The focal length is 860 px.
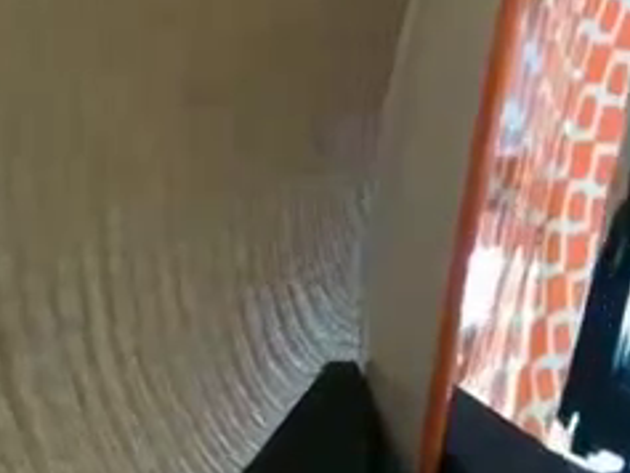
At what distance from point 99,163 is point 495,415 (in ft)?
0.23

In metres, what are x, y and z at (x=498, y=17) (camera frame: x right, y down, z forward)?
(0.016, -0.019, 0.076)

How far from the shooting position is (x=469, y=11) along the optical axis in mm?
79

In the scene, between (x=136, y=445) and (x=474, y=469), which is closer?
(x=474, y=469)

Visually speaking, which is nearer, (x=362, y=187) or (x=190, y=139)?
(x=190, y=139)

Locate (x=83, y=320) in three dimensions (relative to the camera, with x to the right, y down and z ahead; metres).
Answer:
(-0.036, 0.013, 0.132)

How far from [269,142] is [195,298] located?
0.03m

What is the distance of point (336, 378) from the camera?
9.8 cm

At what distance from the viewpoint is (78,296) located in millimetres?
129

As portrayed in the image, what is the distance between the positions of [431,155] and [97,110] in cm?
5.9

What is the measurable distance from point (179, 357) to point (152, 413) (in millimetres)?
11

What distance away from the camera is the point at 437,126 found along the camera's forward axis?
8.2cm

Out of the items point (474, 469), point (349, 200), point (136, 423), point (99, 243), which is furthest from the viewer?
point (349, 200)

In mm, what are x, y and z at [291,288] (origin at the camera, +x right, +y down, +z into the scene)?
(-5, 12, 190)

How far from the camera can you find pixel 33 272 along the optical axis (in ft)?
0.39

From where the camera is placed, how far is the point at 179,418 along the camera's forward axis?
164 millimetres

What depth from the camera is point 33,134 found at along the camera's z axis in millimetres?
113

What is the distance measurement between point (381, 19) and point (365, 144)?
0.03 m

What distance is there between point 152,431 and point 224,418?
25 millimetres

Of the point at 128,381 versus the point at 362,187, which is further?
the point at 362,187

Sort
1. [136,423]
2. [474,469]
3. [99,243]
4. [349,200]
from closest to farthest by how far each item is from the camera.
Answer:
1. [474,469]
2. [99,243]
3. [136,423]
4. [349,200]

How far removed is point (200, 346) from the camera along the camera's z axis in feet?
0.54

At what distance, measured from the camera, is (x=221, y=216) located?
0.16 metres
